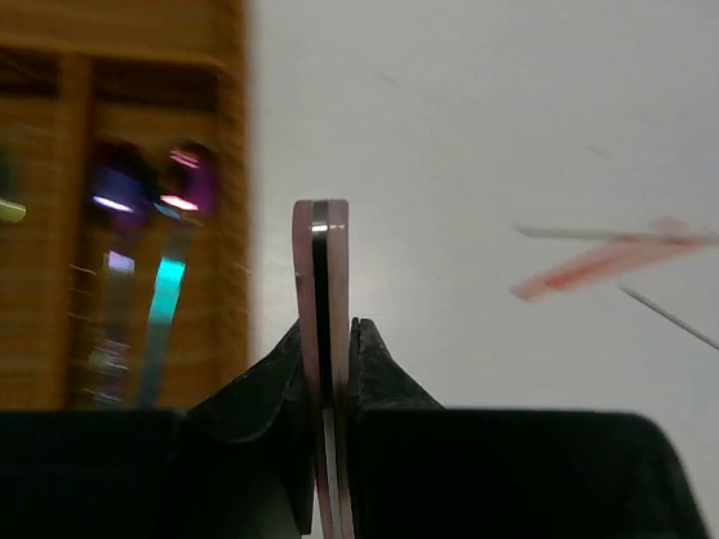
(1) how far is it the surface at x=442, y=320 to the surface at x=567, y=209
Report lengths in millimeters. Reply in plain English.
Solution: The estimated distance from the surface at x=567, y=209 to the surface at x=442, y=320 is 160mm.
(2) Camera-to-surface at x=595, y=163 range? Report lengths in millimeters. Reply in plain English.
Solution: The distance from the camera to the surface at x=595, y=163 comes out to 466mm.
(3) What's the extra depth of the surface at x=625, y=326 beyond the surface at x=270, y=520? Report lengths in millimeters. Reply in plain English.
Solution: With the surface at x=270, y=520 set to zero depth, the surface at x=625, y=326 sits at 380mm.
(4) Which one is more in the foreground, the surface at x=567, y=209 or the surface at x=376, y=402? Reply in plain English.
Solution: Of the surface at x=567, y=209 and the surface at x=376, y=402, nearest the camera position is the surface at x=376, y=402.
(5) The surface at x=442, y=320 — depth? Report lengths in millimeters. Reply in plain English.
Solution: The scene depth at the surface at x=442, y=320 is 394mm.
